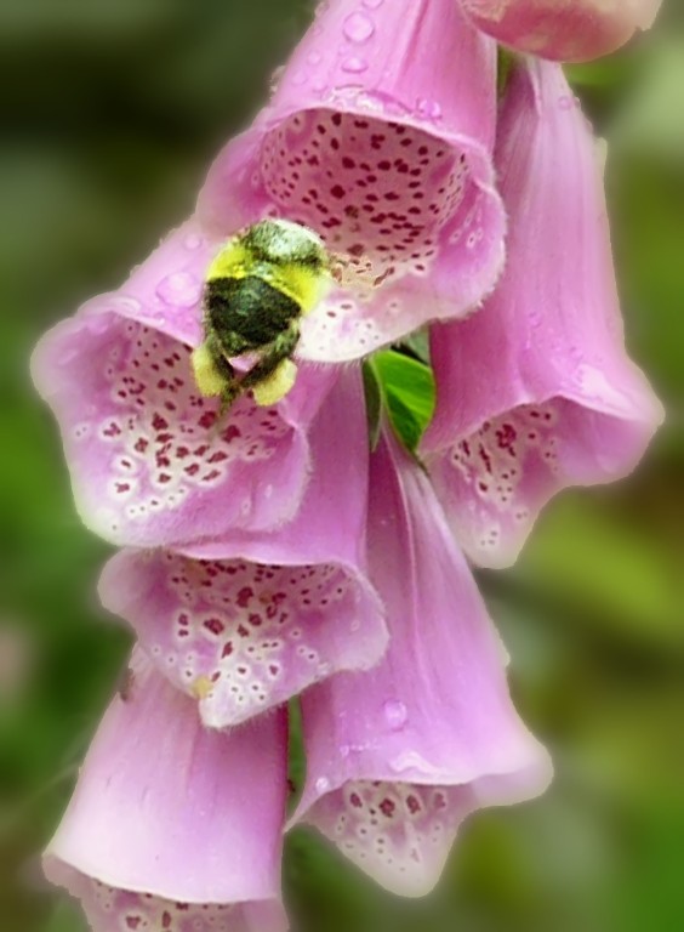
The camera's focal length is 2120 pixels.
What's the flower tube seen at (x=415, y=704)'s width? Answer: 2.2 cm
Along whichever side is longest, how long is the flower tube seen at (x=415, y=704)? Answer: 4.7 cm
Say which is physically larger, the foxglove flower seen at (x=539, y=341) or the bumblebee seen at (x=258, y=310). Answer: the foxglove flower
